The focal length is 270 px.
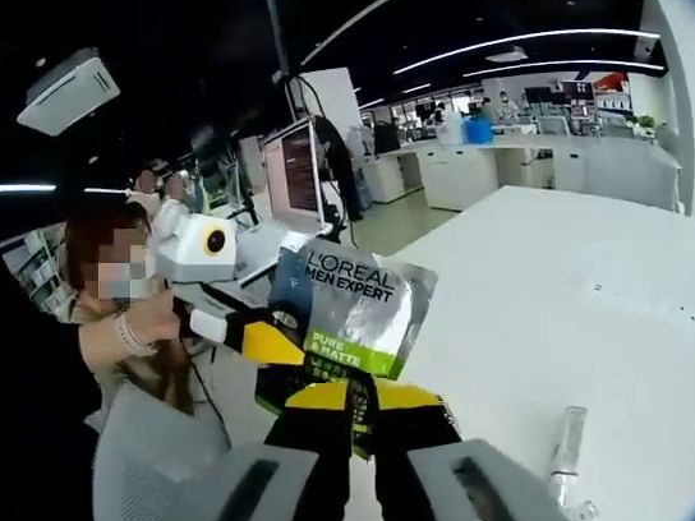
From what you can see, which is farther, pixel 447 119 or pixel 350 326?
pixel 447 119

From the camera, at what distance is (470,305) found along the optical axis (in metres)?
0.420

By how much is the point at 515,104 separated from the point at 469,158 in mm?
3148

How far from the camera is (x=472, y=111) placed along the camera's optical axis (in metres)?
4.439

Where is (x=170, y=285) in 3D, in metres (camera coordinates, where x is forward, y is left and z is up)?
(0.209, 0.164, -0.023)

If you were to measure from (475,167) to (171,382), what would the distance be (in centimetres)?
277.1

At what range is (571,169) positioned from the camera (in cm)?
142.0

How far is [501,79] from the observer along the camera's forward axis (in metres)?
3.718

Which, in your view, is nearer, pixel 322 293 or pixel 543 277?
pixel 322 293

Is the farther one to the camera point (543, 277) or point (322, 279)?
point (543, 277)

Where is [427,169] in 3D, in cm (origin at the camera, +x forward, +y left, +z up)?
(287.6, -90.9, 105.6)

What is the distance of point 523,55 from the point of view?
308.8 cm

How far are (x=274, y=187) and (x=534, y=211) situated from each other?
2.571ft

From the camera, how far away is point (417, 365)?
0.348m

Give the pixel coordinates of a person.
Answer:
[111,299]

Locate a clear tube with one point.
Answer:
(564, 439)

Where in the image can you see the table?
(622, 337)

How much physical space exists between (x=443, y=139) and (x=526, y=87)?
120.28 inches

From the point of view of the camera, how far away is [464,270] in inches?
20.38

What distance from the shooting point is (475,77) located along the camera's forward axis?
403.3cm
